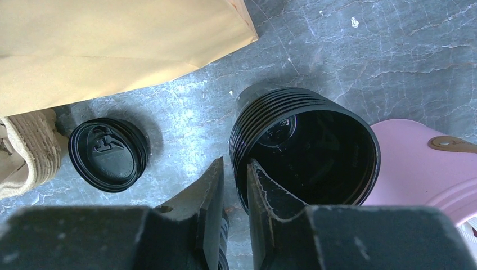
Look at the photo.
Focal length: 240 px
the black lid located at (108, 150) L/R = Left
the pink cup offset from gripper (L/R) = 13cm to the right
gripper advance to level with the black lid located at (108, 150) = 9cm
